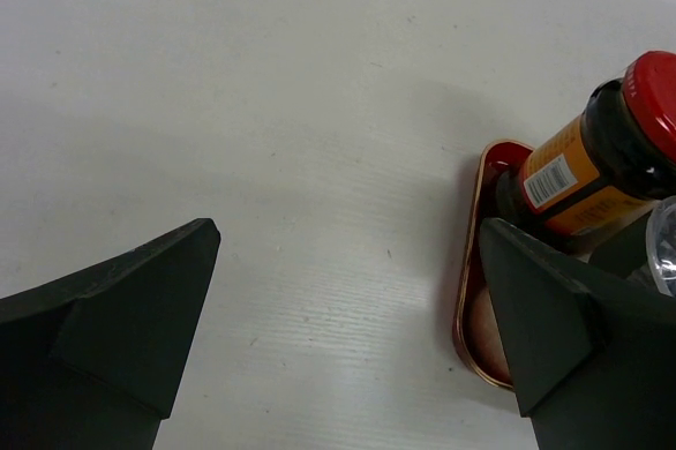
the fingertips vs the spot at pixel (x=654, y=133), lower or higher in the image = lower
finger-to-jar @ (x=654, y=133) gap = 14.1 cm
